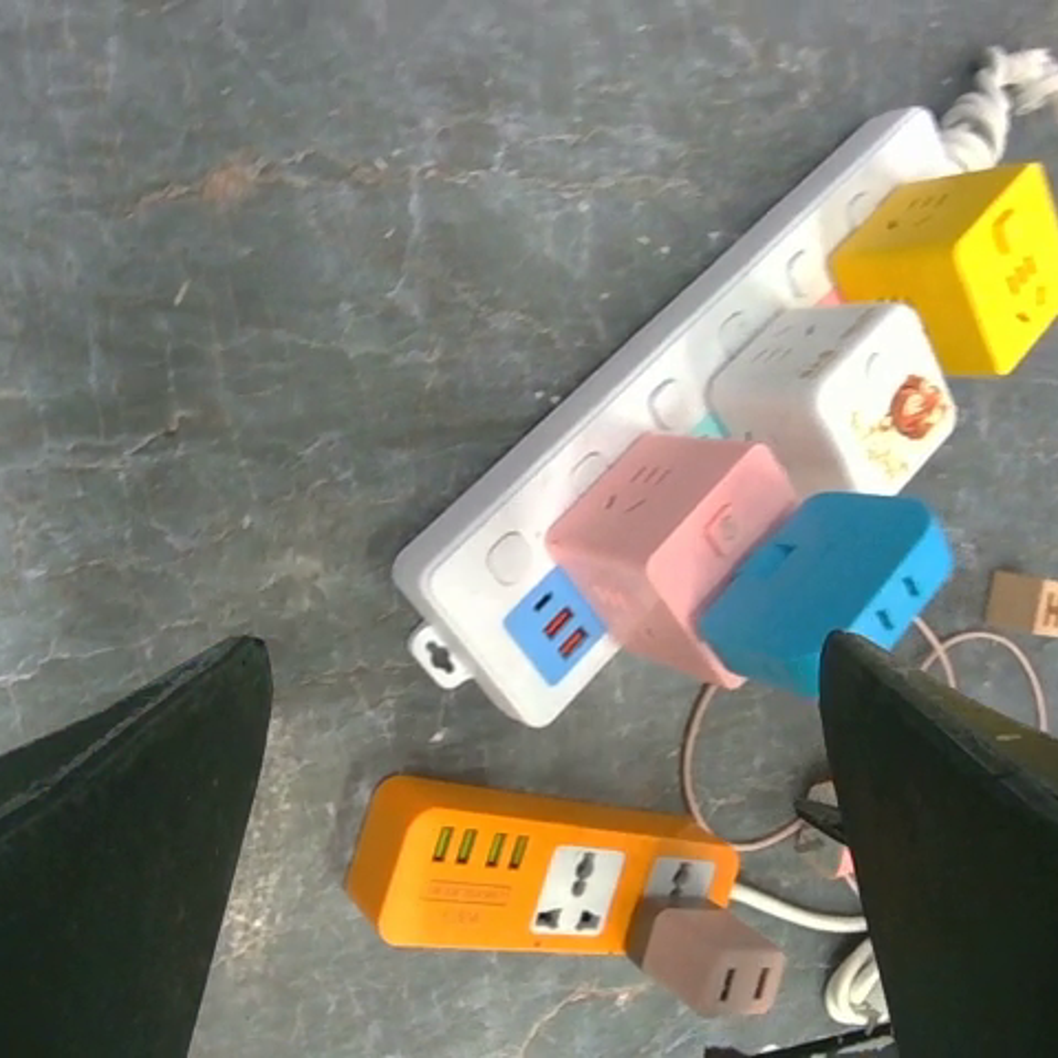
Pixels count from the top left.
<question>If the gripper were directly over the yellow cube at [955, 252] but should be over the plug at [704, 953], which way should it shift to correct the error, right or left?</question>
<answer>left</answer>
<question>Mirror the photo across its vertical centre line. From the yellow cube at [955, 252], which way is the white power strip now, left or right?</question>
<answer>right</answer>
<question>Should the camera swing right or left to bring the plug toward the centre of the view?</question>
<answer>right</answer>
